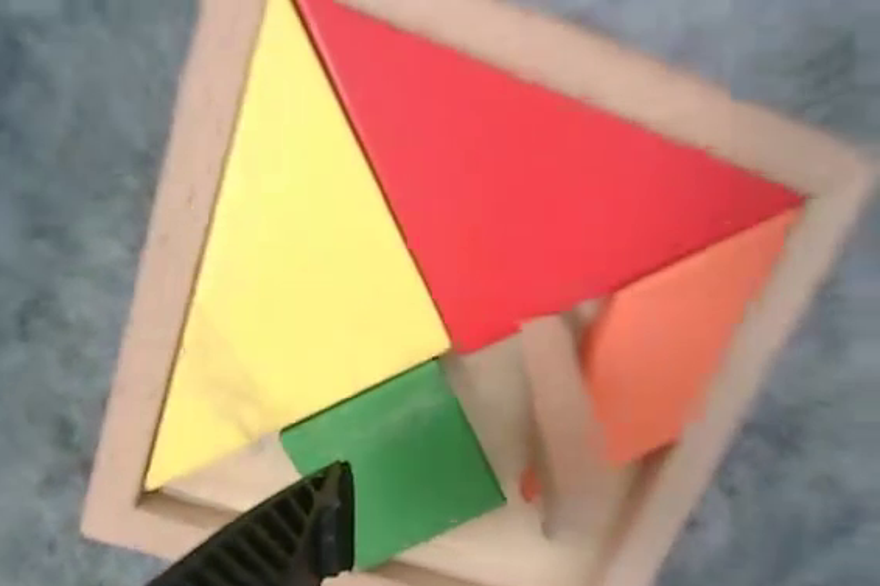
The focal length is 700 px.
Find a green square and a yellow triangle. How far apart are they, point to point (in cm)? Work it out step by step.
Green square: at (408, 453), depth ≈ 14.3 cm
Yellow triangle: at (293, 296), depth ≈ 13.1 cm
Difference in the image plane ≈ 3.8 cm
Depth difference = 14.3 - 13.1 = 1.2 cm
Total distance = sqrt(difference in the image plane^2 + depth difference^2) = sqrt(3.8^2 + 1.2^2) = 4.0 cm
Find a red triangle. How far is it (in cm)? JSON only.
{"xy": [540, 187], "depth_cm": 12.6}
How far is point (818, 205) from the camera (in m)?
0.130
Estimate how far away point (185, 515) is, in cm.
15.0
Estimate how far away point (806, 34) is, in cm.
12.9
